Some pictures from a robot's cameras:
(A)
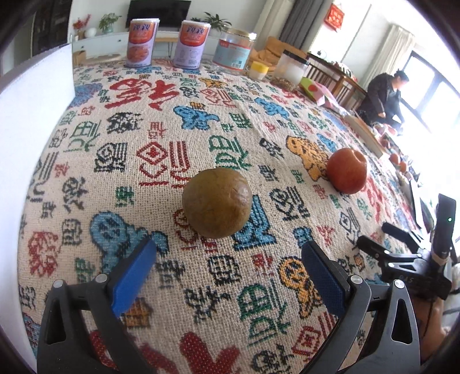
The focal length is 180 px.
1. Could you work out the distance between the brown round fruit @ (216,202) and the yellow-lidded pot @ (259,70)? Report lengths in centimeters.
44 cm
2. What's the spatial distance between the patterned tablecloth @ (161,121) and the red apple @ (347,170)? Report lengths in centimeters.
24 cm
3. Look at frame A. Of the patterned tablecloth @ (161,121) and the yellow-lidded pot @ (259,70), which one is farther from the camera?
the yellow-lidded pot
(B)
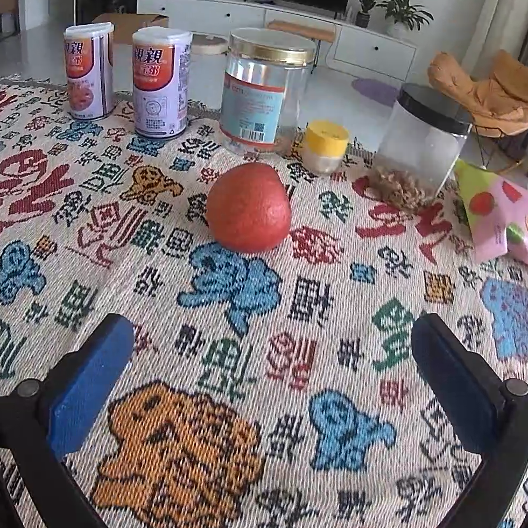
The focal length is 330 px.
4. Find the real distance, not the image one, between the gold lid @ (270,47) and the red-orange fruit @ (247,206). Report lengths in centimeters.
16 cm
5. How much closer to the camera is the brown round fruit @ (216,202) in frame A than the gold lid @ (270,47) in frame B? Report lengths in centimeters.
18 cm
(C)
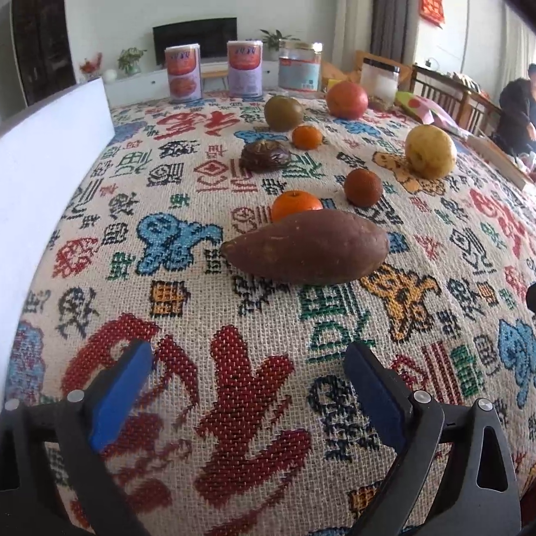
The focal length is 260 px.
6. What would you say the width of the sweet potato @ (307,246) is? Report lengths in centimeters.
4 cm
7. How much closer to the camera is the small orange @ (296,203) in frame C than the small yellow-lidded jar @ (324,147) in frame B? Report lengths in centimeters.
18 cm
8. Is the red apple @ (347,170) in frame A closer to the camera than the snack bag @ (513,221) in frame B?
yes
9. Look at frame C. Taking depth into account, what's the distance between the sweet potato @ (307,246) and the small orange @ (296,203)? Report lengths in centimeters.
4 cm
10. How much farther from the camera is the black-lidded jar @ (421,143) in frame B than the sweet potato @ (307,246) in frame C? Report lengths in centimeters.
18 cm
